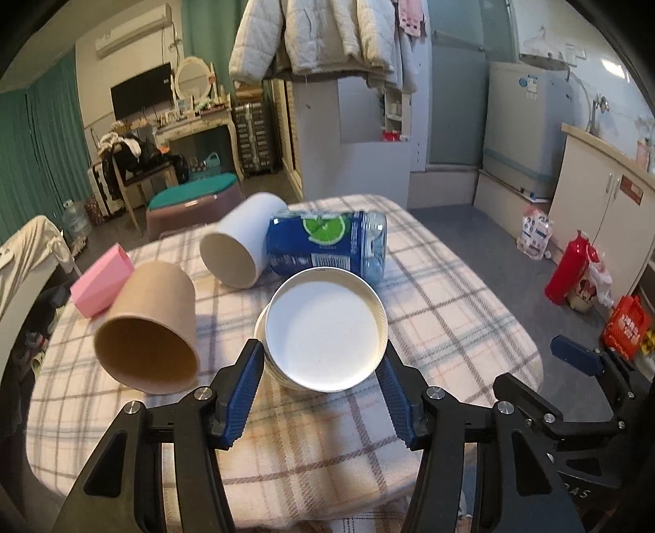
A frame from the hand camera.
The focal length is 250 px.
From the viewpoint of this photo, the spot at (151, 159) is 130 centimeters away.
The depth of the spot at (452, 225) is 130 centimeters.
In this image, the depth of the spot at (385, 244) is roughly 22 centimeters.
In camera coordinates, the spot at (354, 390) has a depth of 17 centimeters.
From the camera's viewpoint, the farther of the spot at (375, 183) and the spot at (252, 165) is the spot at (252, 165).
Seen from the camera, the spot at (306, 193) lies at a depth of 123 centimeters.
